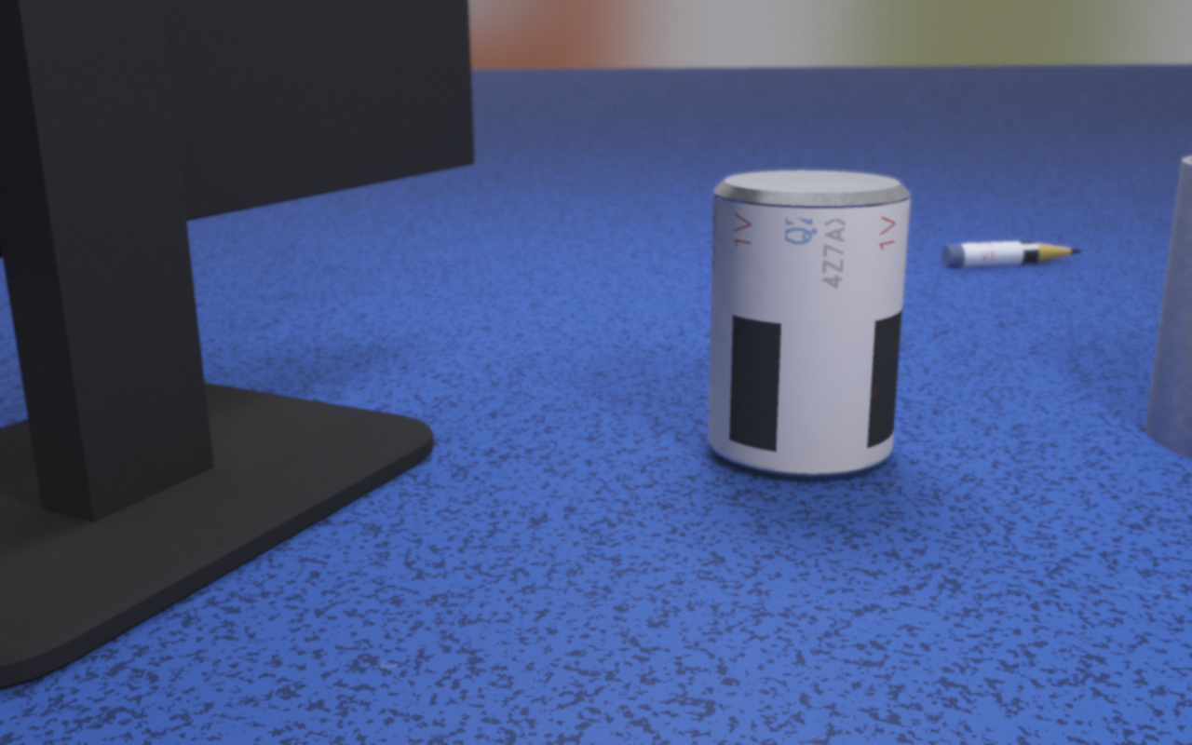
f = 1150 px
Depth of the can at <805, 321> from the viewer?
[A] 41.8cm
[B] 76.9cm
A
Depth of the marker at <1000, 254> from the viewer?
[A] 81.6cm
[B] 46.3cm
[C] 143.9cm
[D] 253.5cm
A
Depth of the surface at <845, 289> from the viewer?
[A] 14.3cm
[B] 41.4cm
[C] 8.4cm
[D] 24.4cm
B
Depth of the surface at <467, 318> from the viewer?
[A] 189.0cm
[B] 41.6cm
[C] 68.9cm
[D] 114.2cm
C
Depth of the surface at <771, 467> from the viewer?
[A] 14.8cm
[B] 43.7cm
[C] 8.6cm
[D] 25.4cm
B
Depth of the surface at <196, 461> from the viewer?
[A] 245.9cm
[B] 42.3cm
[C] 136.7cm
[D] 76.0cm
B
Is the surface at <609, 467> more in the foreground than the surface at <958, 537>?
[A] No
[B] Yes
A
